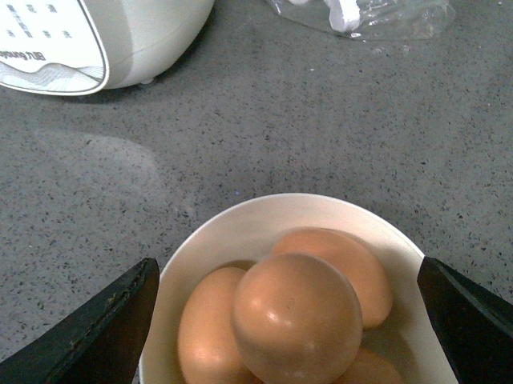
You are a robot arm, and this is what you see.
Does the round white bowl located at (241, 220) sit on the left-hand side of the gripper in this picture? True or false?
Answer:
True.
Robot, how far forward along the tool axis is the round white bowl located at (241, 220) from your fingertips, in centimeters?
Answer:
5 cm.
